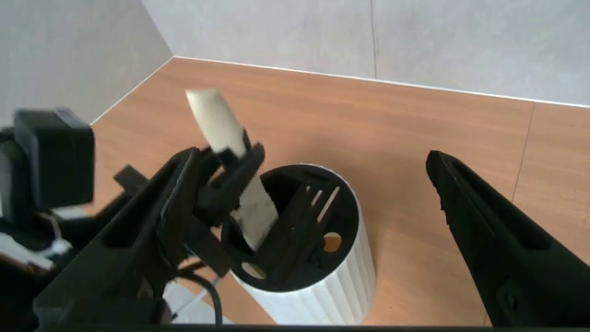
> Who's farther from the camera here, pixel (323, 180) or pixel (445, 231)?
pixel (445, 231)
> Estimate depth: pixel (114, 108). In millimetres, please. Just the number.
1021
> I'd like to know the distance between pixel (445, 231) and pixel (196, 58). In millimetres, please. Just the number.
988
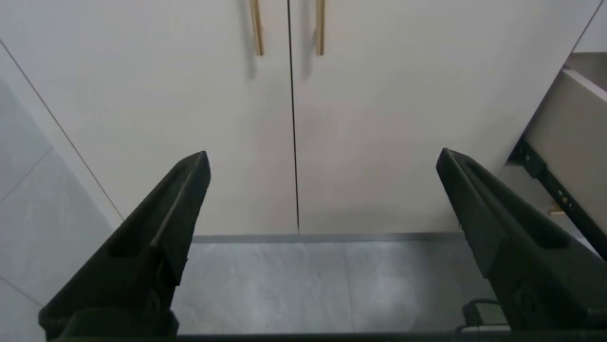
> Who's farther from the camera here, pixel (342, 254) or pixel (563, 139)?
pixel (342, 254)
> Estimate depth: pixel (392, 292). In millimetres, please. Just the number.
796
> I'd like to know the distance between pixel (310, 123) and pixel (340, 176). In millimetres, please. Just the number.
150
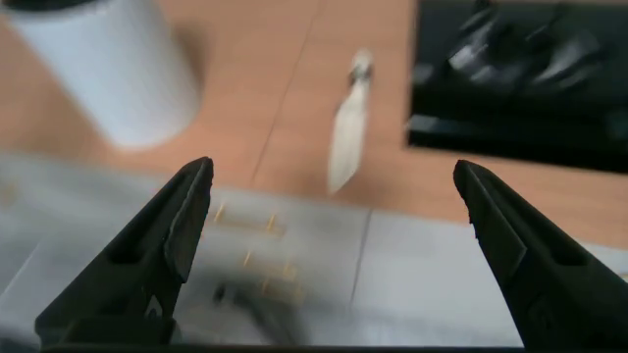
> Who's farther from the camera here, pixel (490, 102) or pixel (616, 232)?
pixel (490, 102)
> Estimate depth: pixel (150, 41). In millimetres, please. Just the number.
393
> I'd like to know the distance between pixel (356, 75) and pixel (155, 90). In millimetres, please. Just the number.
302
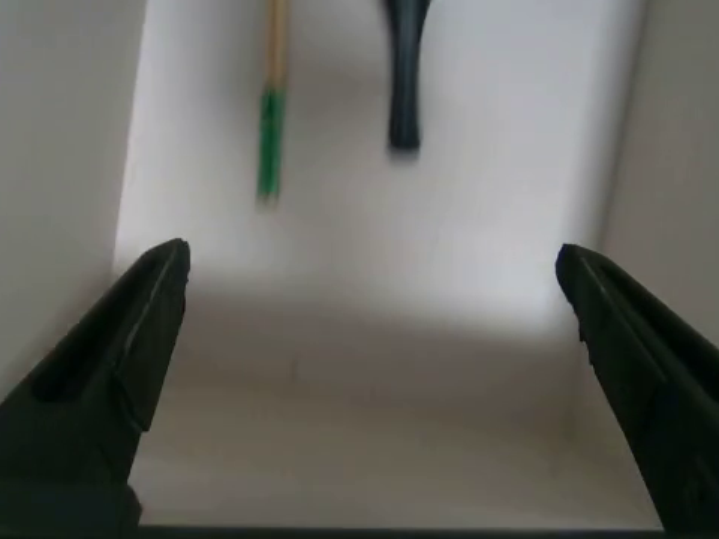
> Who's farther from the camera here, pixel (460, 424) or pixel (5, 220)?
pixel (460, 424)
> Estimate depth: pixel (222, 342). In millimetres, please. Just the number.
344
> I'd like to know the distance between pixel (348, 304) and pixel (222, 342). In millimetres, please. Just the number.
93
